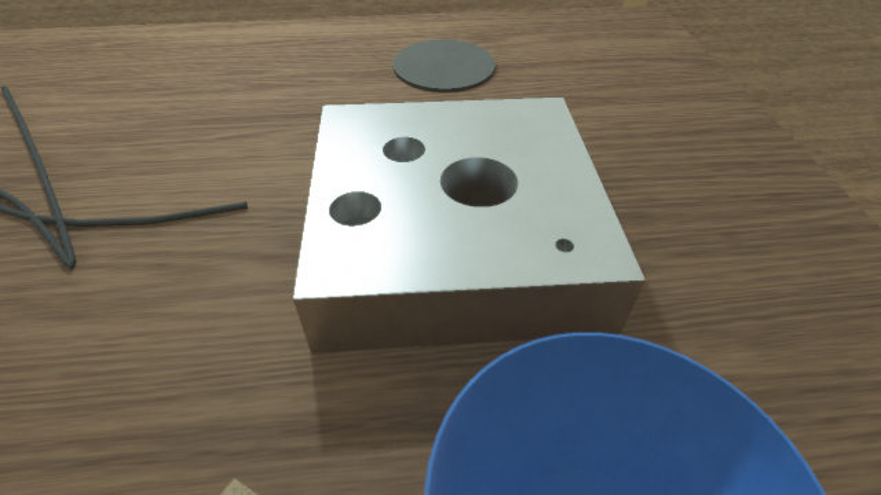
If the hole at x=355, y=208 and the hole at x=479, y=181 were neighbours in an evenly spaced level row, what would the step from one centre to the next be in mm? 74 millimeters
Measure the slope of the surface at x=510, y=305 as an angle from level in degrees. 90 deg
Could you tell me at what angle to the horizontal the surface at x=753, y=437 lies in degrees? 80 deg
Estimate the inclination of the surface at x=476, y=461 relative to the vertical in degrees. 37 deg
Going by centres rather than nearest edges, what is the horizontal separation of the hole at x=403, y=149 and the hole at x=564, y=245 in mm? 121 millimeters
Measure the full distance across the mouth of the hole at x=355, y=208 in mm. 30 millimeters
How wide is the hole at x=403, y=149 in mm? 27 millimeters
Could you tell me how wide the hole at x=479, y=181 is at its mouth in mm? 46 millimeters
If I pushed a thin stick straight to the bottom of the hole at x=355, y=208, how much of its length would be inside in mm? 21 millimeters
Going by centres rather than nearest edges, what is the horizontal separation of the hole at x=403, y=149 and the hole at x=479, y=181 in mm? 55 millimeters
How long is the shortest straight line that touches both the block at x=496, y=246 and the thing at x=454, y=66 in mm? 94 millimeters
